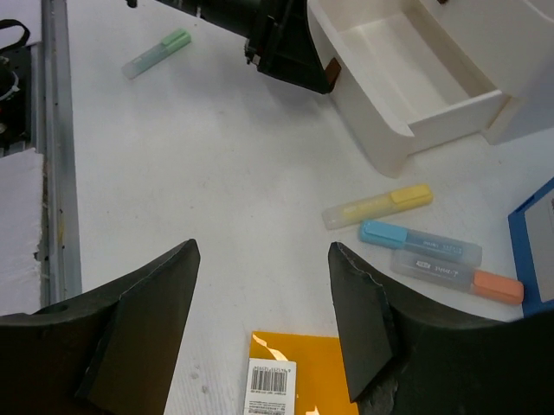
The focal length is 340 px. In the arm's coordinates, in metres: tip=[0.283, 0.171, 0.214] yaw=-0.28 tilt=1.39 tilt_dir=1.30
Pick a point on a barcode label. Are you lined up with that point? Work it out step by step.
Barcode label: pixel (268, 379)
Spot straight below the gripper: (283, 329)
Error right in the picture ≈ -0.013 m
Error up in the picture ≈ -0.045 m
Picture right, in the arm's axes = (cos(yaw), sin(yaw)) = (cos(-0.28), sin(-0.28)) = (0.961, -0.276)
Picture up, in the arm's axes = (-sin(yaw), cos(yaw)) = (0.276, 0.961)
Move = error right × picture right + error up × picture up = -0.013 × (0.961, -0.276) + (-0.045) × (0.276, 0.961) = (-0.025, -0.040) m
New position = tip + move = (0.283, 0.171) + (-0.025, -0.040) = (0.258, 0.131) m
Distance to move = √((-0.025)² + (-0.040)²) = 0.047 m
Lined up (within 0.02 m)? 0.047 ≥ 0.02, so no
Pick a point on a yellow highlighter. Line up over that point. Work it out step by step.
Yellow highlighter: pixel (414, 196)
Spot straight below the gripper: (283, 329)
Error right in the picture ≈ 0.139 m
Error up in the picture ≈ 0.128 m
Picture right, in the arm's axes = (cos(yaw), sin(yaw)) = (cos(-0.28), sin(-0.28)) = (0.961, -0.276)
Picture up, in the arm's axes = (-sin(yaw), cos(yaw)) = (0.276, 0.961)
Move = error right × picture right + error up × picture up = 0.139 × (0.961, -0.276) + 0.128 × (0.276, 0.961) = (0.169, 0.085) m
New position = tip + move = (0.283, 0.171) + (0.169, 0.085) = (0.452, 0.256) m
Distance to move = √(0.169² + 0.085²) = 0.189 m
Lined up before moving (within 0.02 m)? 0.189 ≥ 0.02, so no
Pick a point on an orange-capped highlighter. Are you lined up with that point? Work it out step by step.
Orange-capped highlighter: pixel (460, 277)
Spot straight below the gripper: (283, 329)
Error right in the picture ≈ 0.168 m
Error up in the picture ≈ 0.042 m
Picture right, in the arm's axes = (cos(yaw), sin(yaw)) = (cos(-0.28), sin(-0.28)) = (0.961, -0.276)
Picture up, in the arm's axes = (-sin(yaw), cos(yaw)) = (0.276, 0.961)
Move = error right × picture right + error up × picture up = 0.168 × (0.961, -0.276) + 0.042 × (0.276, 0.961) = (0.173, -0.006) m
New position = tip + move = (0.283, 0.171) + (0.173, -0.006) = (0.456, 0.165) m
Distance to move = √(0.173² + (-0.006)²) = 0.173 m
Lined up (within 0.02 m)? 0.173 ≥ 0.02, so no
